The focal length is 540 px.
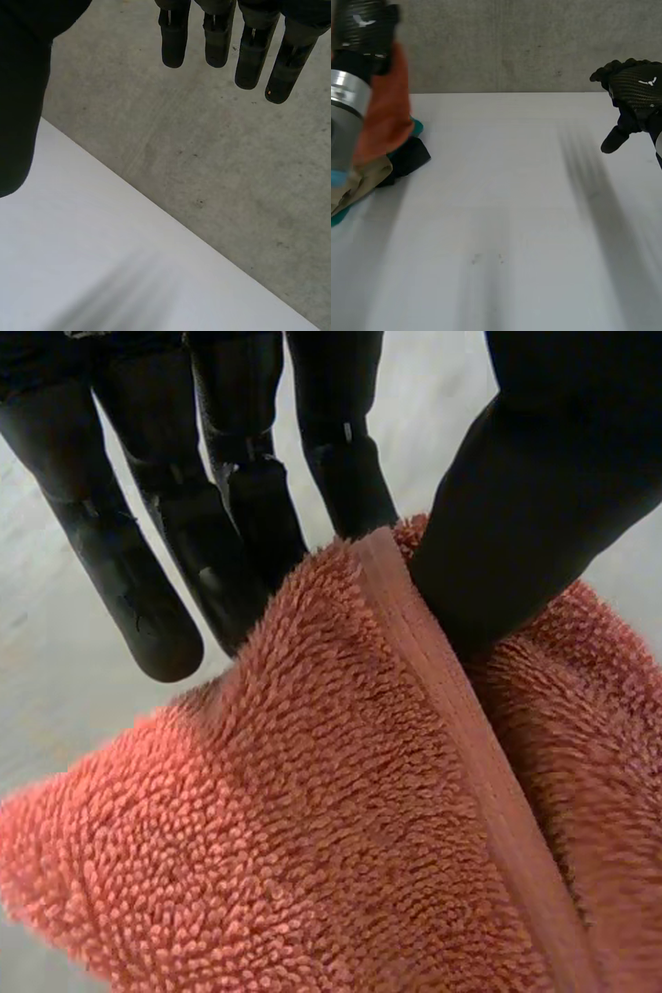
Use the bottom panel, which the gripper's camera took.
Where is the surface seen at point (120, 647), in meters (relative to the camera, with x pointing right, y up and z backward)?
(-0.234, 0.016, -0.595)

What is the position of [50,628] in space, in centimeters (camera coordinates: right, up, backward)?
(-31.9, 3.8, -60.2)

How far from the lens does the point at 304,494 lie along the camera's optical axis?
0.653m

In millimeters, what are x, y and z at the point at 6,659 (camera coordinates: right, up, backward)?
(-365, 2, -591)

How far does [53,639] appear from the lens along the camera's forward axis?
1.962ft

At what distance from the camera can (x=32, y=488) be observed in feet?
2.155

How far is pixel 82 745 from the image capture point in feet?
1.851

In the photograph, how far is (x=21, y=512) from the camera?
64.5cm

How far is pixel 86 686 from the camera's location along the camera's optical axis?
582mm

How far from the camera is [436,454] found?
0.664 meters

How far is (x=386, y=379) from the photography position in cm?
69.5

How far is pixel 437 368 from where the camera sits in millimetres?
700
